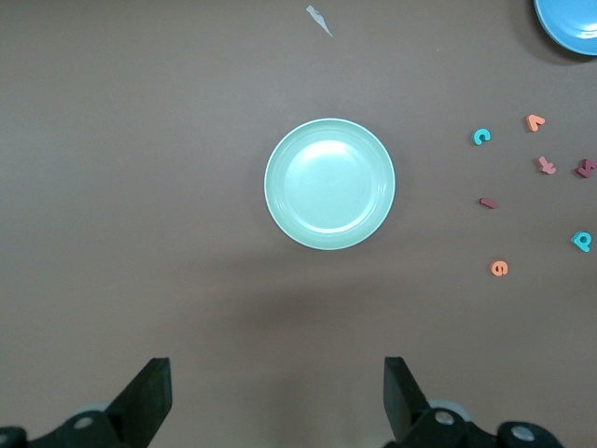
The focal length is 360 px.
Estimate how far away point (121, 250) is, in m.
0.586
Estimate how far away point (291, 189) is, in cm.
56.5
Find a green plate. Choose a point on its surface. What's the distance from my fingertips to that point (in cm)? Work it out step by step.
Where the fingertips would meet: pixel (278, 364), depth ~ 16.4 cm
Green plate: pixel (330, 179), depth ~ 56.4 cm
Forward = object depth - fingertip depth = 56.4 - 16.4 = 40.0 cm
Right of the fingertips ~ 5.6 cm
Down from the fingertips ~ -13.8 cm
Distance = sqrt(forward**2 + right**2 + down**2) = sqrt(40.0**2 + 5.6**2 + (-13.8)**2) = 42.7 cm
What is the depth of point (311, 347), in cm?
60.8
